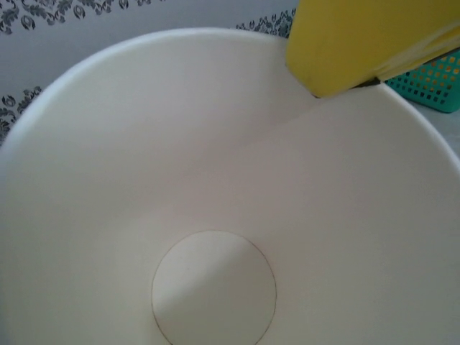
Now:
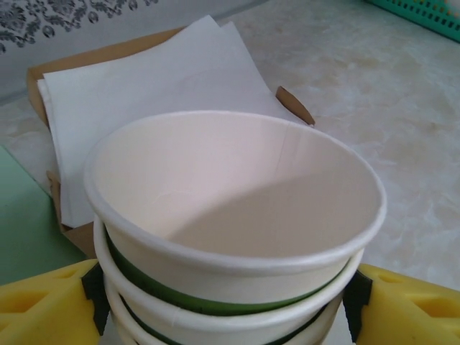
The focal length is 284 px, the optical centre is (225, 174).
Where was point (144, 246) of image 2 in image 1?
moved
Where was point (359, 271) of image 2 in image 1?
on the gripper
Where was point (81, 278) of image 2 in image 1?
on the gripper
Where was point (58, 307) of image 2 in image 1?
on the gripper
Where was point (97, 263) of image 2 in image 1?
on the gripper
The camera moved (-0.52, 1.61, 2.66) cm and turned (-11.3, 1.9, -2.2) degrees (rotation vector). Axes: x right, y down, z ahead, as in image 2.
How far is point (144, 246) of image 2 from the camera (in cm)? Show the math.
Same point in image 1: it moved, so can't triangulate
Estimated depth ≈ 6.0 cm
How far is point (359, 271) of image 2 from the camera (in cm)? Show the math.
Same point in image 1: it moves with the camera, so can't triangulate
Estimated depth ≈ 8.6 cm
